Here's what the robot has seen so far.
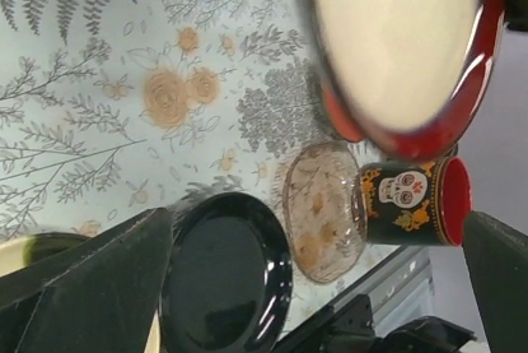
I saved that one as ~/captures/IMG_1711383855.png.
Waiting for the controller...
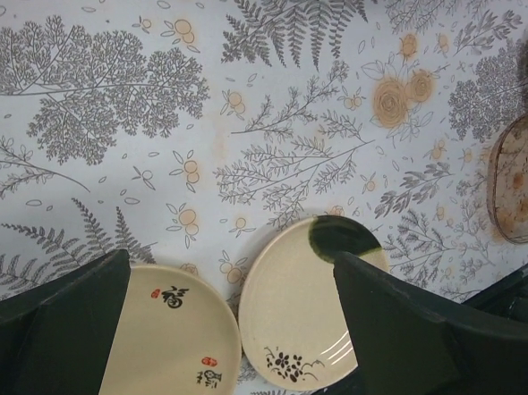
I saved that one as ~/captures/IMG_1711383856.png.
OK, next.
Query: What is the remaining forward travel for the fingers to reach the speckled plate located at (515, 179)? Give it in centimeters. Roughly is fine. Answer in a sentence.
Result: Looking down the gripper's axis, the fingertips are behind the speckled plate located at (515, 179) by 21 centimetres.
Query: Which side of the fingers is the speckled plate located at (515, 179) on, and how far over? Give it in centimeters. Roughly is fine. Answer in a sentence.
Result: To be in line with the speckled plate located at (515, 179), the fingertips should slide 32 centimetres right.
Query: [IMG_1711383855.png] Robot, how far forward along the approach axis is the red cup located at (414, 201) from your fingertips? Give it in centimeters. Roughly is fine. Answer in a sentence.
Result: For the fingertips to be even with the red cup located at (414, 201), the arm must advance 24 centimetres.
